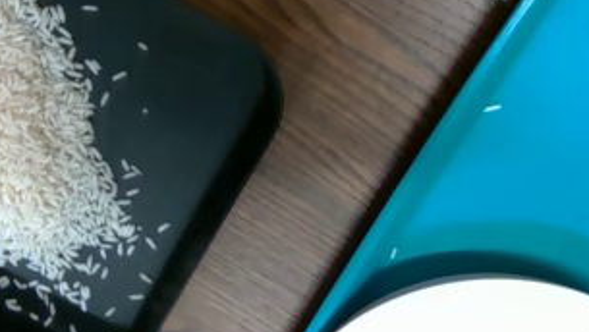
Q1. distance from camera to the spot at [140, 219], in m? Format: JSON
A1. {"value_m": 0.278}

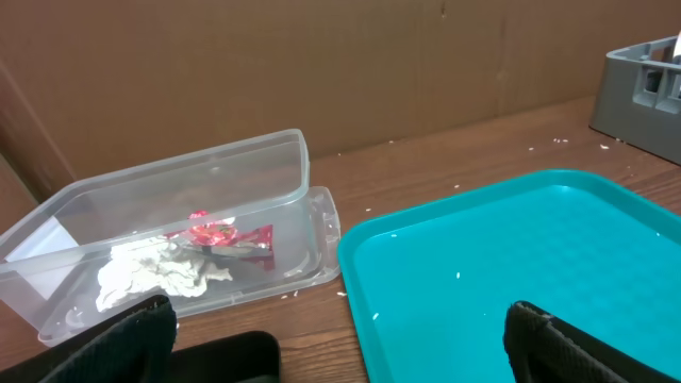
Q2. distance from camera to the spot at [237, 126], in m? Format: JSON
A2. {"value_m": 0.591}

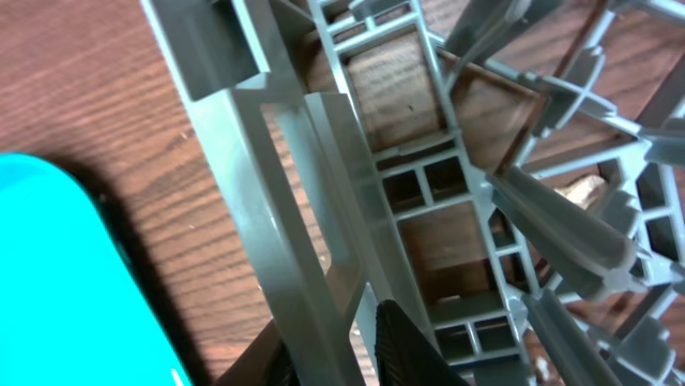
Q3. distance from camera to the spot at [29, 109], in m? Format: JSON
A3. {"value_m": 0.198}

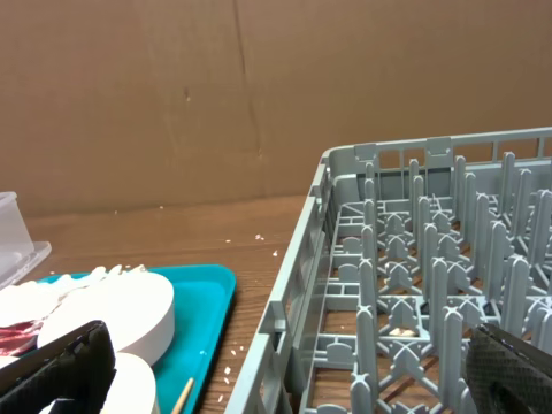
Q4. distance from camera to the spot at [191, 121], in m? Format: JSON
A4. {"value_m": 0.621}

